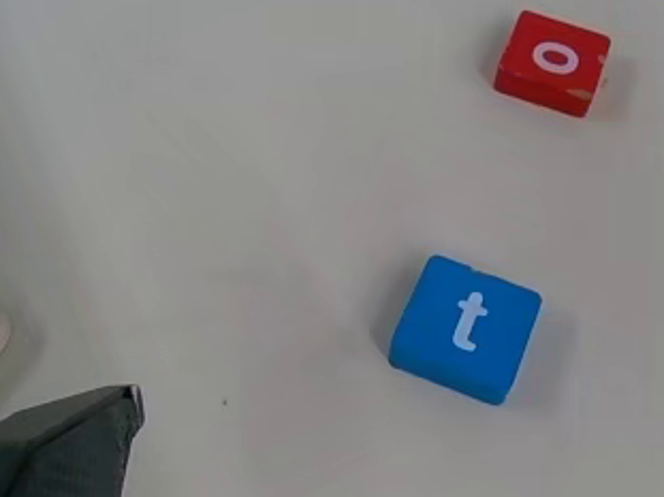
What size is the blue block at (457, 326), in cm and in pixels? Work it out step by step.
Physical span ≈ 3.2 cm
Opposite edges: (406, 307), (524, 352)
Span in the image = √((524 − 406)² + (352 − 307)²) = 126 px
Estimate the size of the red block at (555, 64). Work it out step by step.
Physical span ≈ 3.1 cm
Opposite edges: (506, 48), (600, 79)
Span in the image = √((600 − 506)² + (79 − 48)²) = 99 px
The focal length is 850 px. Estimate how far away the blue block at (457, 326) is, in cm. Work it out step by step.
Distance from the camera = focal length × physical span / span in the image = 850 × 3.2 / 126 = 21.6 cm
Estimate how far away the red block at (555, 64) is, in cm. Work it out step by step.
Distance from the camera = focal length × physical span / span in the image = 850 × 3.1 / 99 = 26.6 cm
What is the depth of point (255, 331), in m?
0.22
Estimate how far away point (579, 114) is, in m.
0.27
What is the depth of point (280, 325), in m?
0.22
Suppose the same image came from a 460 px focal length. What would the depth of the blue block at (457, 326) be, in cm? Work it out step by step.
Distance from the camera = focal length × physical span / span in the image = 460 × 3.2 / 126 = 11.7 cm
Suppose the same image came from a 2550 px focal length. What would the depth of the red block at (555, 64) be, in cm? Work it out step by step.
Distance from the camera = focal length × physical span / span in the image = 2550 × 3.1 / 99 = 79.8 cm
